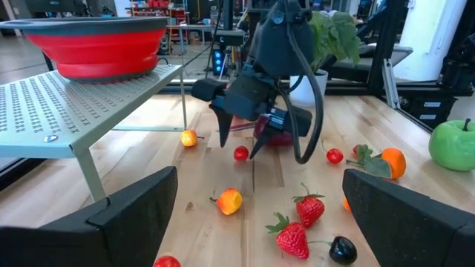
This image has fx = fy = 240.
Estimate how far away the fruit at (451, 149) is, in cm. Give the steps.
Physical span ~ 7.8 cm
Endpoints: (451, 121), (451, 169)
Span in the image = 169 - 121 = 48 px
Depth = focal length * physical span / span in the image = 240 * 7.8 / 48 = 39.0 cm
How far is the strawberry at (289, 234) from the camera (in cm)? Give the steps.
Physical span ~ 3.0 cm
Endpoints: (282, 249), (297, 222)
Span in the image = sqrt((297 - 282)**2 + (249 - 222)**2) = 31 px
Depth = focal length * physical span / span in the image = 240 * 3.0 / 31 = 23.2 cm
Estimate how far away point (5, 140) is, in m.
0.191
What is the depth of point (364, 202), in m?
0.091
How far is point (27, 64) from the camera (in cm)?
302.0
